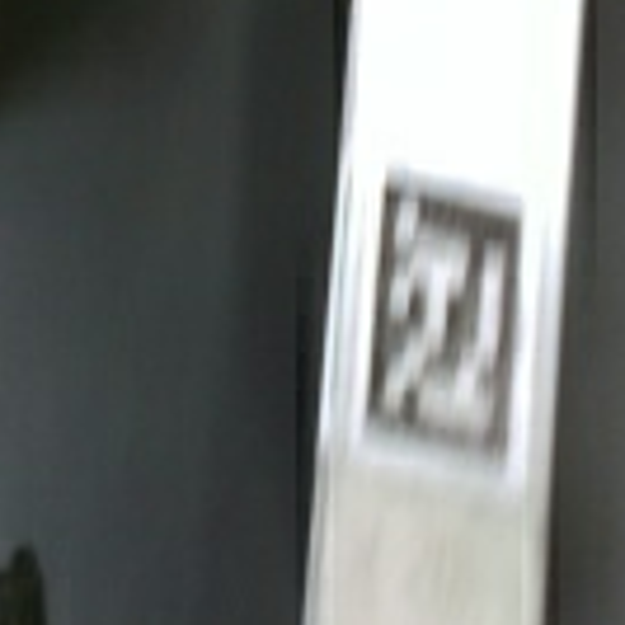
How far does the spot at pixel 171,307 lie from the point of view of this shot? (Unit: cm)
13 cm.

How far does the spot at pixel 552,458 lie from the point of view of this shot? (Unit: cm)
13 cm.

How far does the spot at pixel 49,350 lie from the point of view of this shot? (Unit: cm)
13 cm.

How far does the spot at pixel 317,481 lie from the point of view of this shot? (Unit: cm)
13 cm.

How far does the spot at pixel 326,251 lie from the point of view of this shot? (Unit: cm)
13 cm.

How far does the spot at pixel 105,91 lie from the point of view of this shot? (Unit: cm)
13 cm.

